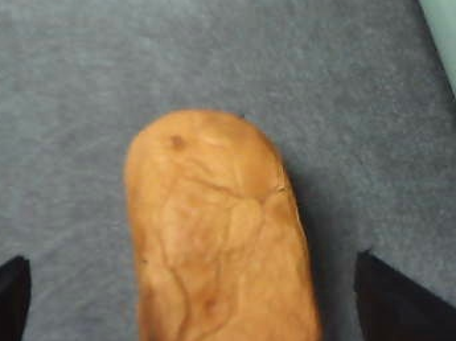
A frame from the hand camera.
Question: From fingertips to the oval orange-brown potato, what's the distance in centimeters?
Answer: 2.9cm

